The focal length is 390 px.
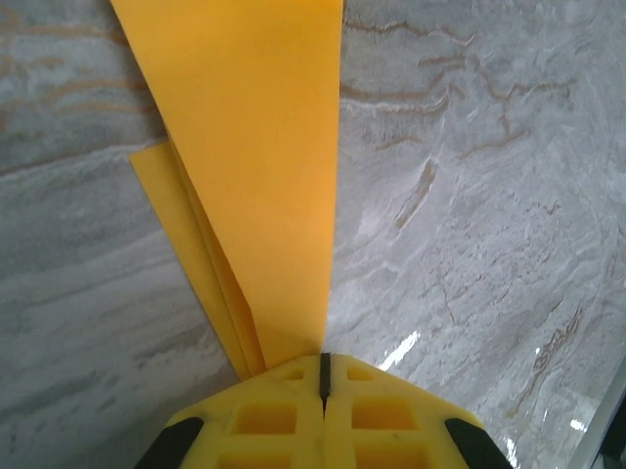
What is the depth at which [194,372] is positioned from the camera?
0.077m

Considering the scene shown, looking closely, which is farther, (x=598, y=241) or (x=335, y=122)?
(x=598, y=241)

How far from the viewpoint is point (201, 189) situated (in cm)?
7.1

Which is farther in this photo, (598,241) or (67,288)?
(598,241)

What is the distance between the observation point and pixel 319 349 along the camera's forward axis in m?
0.093

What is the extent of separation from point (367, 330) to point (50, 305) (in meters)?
0.074

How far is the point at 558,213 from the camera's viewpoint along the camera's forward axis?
0.555 ft

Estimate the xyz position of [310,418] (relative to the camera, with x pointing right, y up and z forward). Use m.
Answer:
(-0.001, -0.030, 0.062)

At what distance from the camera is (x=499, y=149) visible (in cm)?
13.5

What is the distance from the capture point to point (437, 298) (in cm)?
12.3

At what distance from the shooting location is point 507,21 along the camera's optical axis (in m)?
0.130

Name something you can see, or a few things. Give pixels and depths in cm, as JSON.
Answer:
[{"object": "paper", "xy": [253, 147], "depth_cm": 7.6}]

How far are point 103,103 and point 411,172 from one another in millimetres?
78

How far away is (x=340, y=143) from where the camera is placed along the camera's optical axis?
9.3 centimetres

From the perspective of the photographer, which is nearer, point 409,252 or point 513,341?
point 409,252

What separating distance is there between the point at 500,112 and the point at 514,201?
0.113 ft

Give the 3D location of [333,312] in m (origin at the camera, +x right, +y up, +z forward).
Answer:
(0.004, -0.020, 0.098)

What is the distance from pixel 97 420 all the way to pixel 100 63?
61mm
